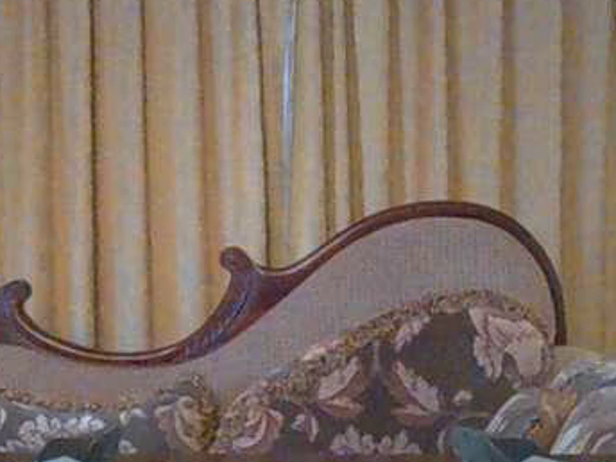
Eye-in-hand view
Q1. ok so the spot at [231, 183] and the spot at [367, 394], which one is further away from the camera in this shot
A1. The spot at [231, 183]

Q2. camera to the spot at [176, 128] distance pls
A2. 7.5ft

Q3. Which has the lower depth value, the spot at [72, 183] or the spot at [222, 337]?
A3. The spot at [222, 337]

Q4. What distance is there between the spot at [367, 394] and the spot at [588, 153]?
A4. 4.4ft

